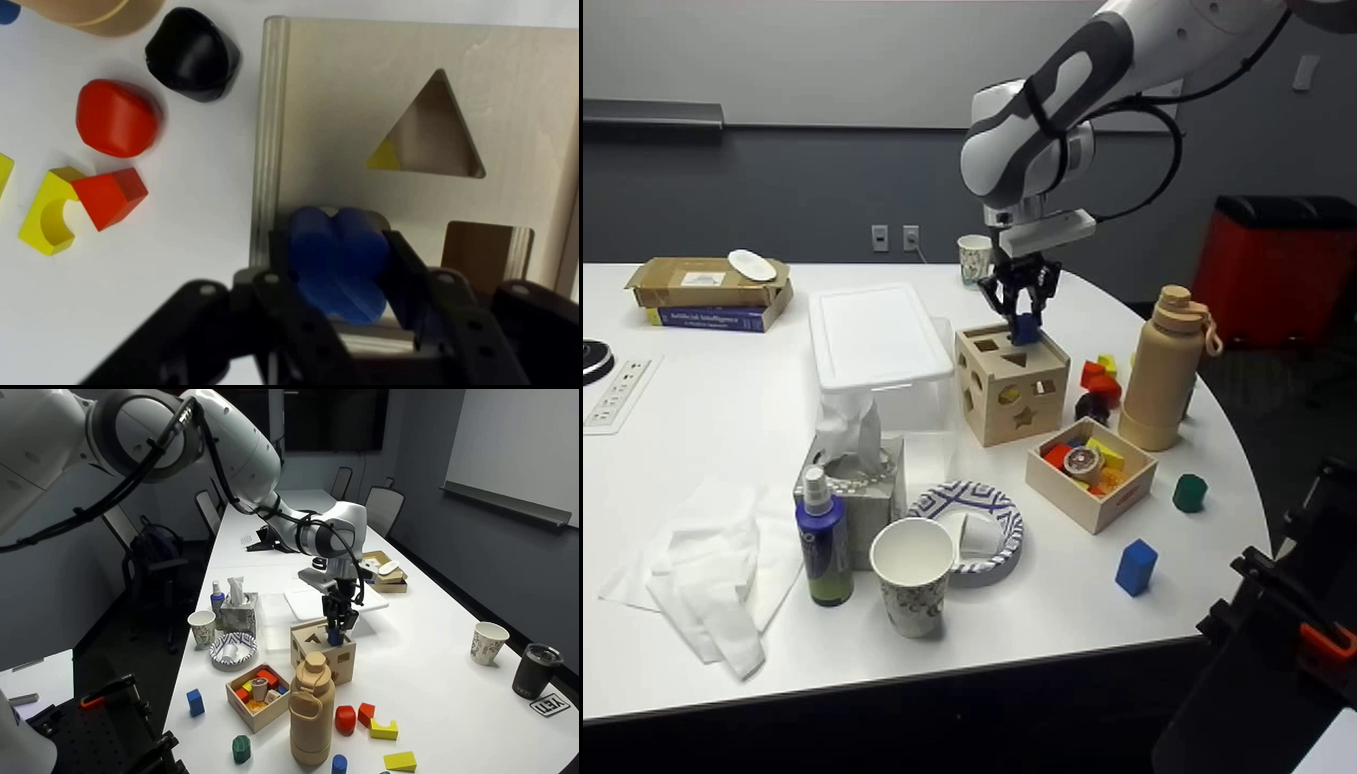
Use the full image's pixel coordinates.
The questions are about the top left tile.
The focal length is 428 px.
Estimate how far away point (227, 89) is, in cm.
31.4
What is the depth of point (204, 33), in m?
0.263
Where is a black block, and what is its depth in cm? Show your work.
Pixel: (191, 55)
Edges: (156, 32), (233, 81)
Span in pixels = sqrt((233 - 156)^2 + (81 - 32)^2) = 91 px
True span ≈ 5.6 cm
Distance = focal length * true span / span in pixels = 428 * 5.6 / 91 = 26.3 cm
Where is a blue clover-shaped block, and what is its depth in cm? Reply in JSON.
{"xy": [337, 279], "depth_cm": 15.3}
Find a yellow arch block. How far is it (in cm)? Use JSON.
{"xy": [47, 215], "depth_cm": 32.7}
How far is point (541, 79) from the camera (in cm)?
16.8
